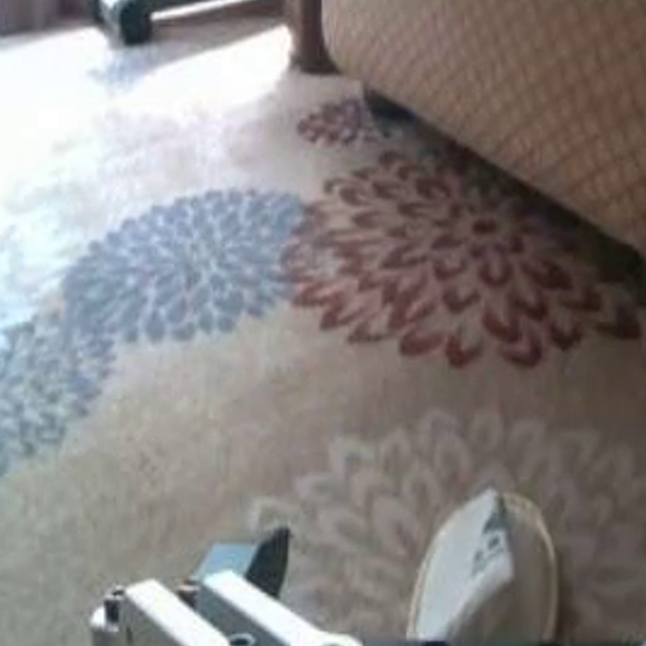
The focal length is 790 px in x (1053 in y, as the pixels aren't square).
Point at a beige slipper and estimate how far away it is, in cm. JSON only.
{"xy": [487, 586], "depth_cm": 55.5}
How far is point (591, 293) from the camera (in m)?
0.94
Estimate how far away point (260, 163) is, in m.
1.32
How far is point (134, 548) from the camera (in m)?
0.68
